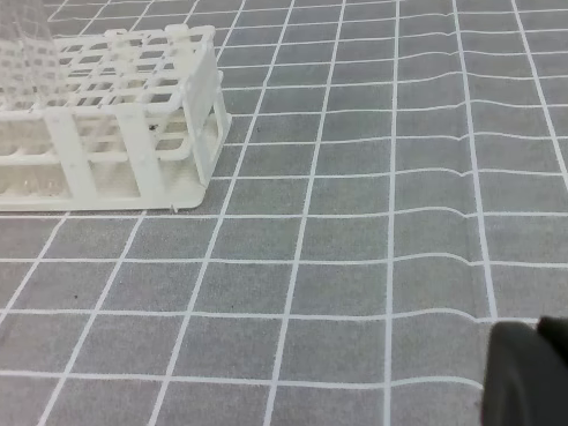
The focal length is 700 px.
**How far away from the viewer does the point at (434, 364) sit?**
Depth: 0.295 m.

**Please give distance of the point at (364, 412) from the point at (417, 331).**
Roughly 0.048 m.

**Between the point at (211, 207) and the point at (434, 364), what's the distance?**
Roughly 0.167 m in a straight line.

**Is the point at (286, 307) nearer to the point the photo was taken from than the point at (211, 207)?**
yep

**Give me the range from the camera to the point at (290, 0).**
That's 0.661 m.

